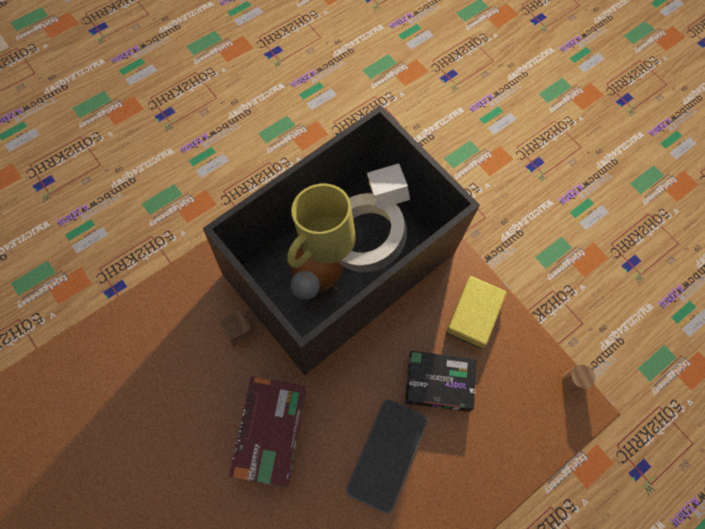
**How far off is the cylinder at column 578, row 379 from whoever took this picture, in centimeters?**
87 cm

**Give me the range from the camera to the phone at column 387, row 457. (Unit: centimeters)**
85 cm

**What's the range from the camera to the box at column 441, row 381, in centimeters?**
87 cm

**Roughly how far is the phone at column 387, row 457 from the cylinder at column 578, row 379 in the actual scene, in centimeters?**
29 cm

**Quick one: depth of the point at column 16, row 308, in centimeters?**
157 cm

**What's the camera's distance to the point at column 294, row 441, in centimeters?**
80 cm

